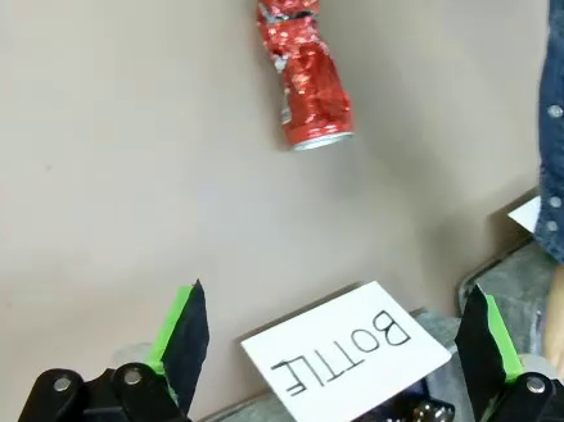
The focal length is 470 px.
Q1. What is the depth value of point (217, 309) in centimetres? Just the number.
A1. 35

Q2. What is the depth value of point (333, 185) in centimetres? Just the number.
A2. 40

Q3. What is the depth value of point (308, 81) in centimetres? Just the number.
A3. 34

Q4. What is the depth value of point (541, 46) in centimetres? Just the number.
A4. 58

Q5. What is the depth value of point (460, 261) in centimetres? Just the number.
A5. 47

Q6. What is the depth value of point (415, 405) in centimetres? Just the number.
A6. 38

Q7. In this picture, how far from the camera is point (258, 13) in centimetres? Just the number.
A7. 35

